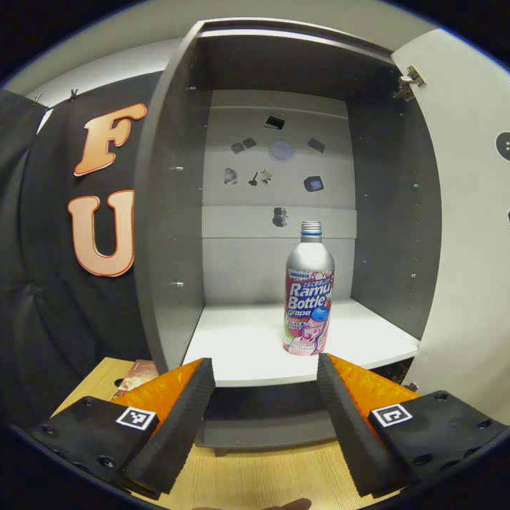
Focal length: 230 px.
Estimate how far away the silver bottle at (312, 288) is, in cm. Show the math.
Actual size ≈ 5.9 cm
Edge pixels: (285, 287), (333, 289)
Size in pixels = √((333 - 285)² + (289 - 287)²) = 48 px
Depth = focal length · actual size / size in pixels = 230 · 5.9 / 48 = 28.3 cm
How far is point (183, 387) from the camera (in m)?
0.10
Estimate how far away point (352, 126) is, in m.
0.46
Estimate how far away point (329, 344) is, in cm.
31.0
